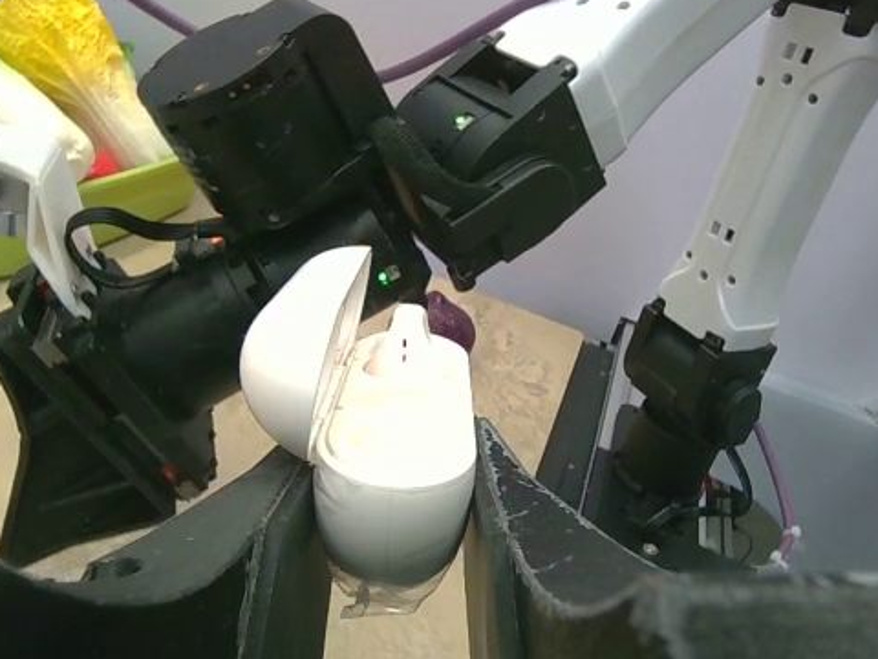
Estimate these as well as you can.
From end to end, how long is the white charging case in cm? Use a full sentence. The length of the white charging case is about 5.4 centimeters.
